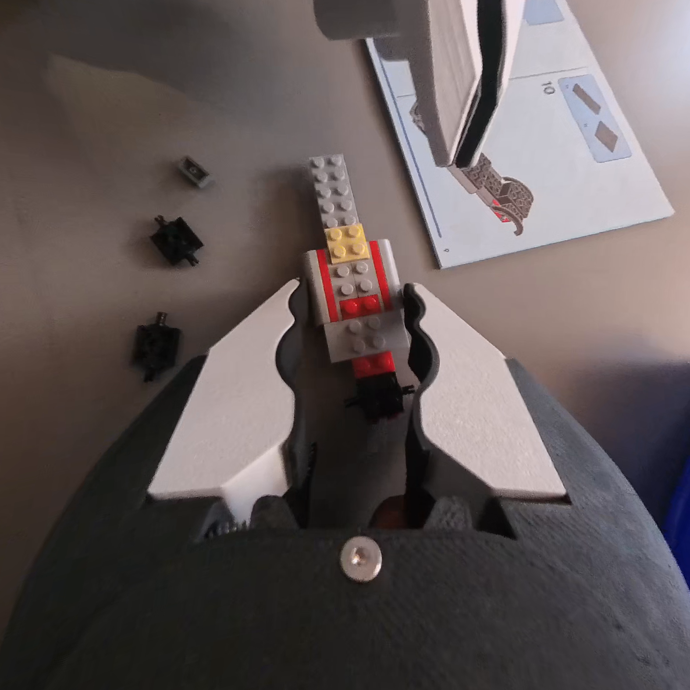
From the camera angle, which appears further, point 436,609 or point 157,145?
point 157,145

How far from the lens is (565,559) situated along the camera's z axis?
0.056m

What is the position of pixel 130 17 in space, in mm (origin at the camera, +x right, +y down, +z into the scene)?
(-113, -175, 180)

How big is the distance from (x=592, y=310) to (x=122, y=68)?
0.859ft

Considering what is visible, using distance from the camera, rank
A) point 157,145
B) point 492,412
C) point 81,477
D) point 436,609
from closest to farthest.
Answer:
point 436,609 → point 492,412 → point 81,477 → point 157,145

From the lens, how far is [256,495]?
0.231ft

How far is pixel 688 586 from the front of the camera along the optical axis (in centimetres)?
10.5

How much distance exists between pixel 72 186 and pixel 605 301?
254mm

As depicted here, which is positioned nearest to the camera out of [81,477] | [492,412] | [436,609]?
[436,609]

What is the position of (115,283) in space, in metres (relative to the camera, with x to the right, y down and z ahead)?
(-0.099, -0.028, 0.157)

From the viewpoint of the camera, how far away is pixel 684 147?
0.571ft

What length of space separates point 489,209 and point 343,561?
0.165 m

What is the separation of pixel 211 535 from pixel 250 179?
0.154 m

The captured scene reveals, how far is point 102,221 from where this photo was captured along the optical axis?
0.529 ft

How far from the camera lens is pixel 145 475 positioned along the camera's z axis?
0.224 ft

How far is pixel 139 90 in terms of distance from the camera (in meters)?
0.173

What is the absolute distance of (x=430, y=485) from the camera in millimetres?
77

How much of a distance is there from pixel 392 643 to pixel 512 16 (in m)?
0.164

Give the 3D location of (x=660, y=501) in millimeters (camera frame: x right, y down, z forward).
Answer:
(131, 64, 146)

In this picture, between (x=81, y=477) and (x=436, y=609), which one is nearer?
(x=436, y=609)

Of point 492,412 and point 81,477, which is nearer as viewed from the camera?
point 492,412

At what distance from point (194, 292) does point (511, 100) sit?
0.626 ft

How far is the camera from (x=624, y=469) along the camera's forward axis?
14.8 cm
